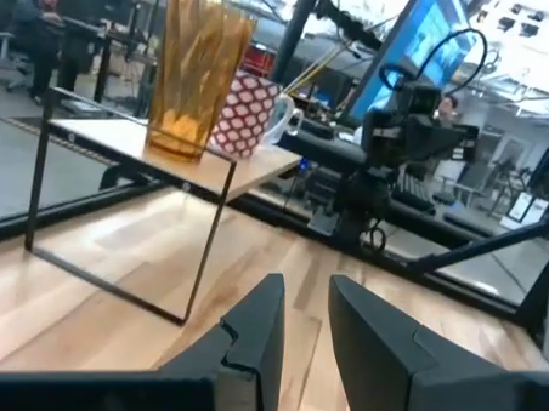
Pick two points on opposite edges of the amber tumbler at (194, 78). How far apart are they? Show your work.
Physical span ≈ 7.3 cm
Opposite edges: (158, 66), (229, 91)
Apparent span = √((229 - 158)² + (91 - 66)²) = 75 px
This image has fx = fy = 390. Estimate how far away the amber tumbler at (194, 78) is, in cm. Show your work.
Distance from the camera = focal length × physical span / apparent span = 390 × 7.3 / 75 = 38.0 cm
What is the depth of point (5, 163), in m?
2.30
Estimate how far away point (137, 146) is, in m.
0.42
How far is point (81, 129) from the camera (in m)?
0.41
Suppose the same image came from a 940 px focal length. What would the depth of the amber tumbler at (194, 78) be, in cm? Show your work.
Distance from the camera = focal length × physical span / apparent span = 940 × 7.3 / 75 = 91.5 cm
